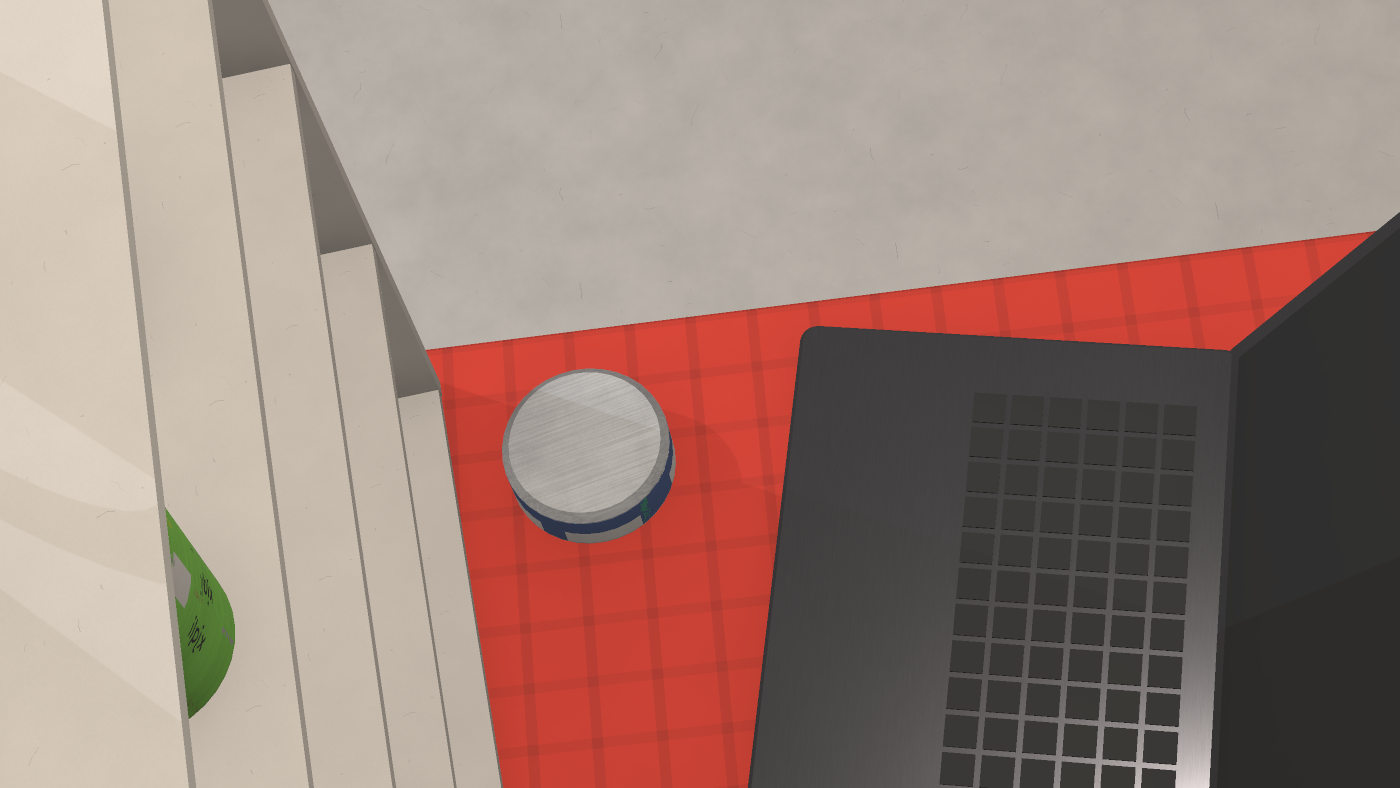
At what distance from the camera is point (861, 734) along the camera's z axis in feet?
4.736

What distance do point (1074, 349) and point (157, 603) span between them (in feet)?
2.605

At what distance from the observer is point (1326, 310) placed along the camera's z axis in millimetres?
1408

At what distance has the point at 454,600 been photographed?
1.500 m

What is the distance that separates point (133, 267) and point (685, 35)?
166.9cm

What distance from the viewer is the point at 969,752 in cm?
143.4

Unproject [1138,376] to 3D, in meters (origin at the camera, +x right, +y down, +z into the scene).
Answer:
(0.221, -0.009, 1.506)

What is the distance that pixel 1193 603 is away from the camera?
145.2cm

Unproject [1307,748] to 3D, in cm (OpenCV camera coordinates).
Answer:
(26.9, 15.7, 132.3)

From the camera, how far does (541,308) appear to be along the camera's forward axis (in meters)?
2.397

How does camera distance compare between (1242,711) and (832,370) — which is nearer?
(1242,711)

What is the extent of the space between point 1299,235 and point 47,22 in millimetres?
1609

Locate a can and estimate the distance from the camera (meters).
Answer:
[589, 455], 1.496 meters

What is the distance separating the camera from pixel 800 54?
8.100ft

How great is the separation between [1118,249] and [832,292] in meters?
0.228

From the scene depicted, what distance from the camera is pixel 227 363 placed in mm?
1014

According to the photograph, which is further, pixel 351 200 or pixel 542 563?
pixel 542 563
